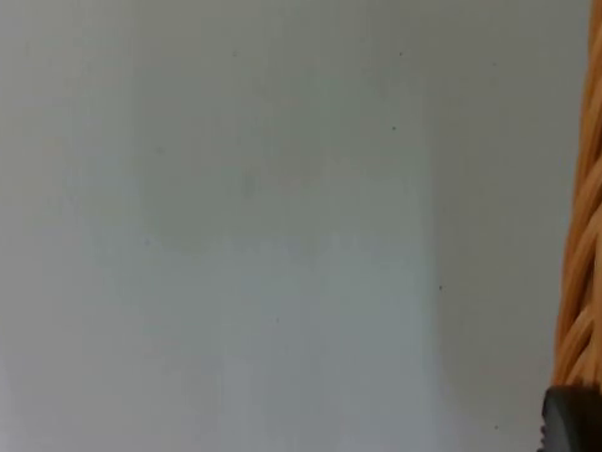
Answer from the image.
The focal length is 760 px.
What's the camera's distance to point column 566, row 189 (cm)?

Point column 566, row 189 is at a depth of 26.5 cm.

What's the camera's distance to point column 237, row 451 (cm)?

Point column 237, row 451 is at a depth of 22.6 cm.

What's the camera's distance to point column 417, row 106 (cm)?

Point column 417, row 106 is at a depth of 23.6 cm.

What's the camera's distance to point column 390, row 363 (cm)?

Point column 390, row 363 is at a depth of 24.4 cm.

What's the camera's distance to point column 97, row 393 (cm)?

Point column 97, row 393 is at a depth of 20.7 cm.

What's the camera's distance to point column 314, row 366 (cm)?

Point column 314, row 366 is at a depth of 23.3 cm.

